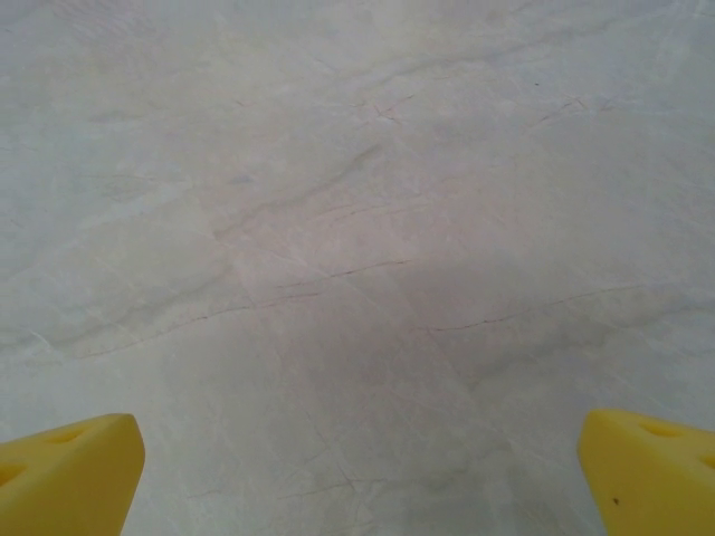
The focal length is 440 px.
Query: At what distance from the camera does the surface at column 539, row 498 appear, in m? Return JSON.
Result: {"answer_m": 0.142}
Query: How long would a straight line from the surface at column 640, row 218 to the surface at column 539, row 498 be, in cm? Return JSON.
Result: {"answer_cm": 12.0}
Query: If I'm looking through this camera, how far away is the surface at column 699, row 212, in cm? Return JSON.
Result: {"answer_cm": 17.8}
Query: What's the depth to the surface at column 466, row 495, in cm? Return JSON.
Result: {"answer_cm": 14.6}
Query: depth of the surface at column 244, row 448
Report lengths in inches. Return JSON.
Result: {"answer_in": 6.5}
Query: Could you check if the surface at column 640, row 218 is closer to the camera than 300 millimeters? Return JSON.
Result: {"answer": true}
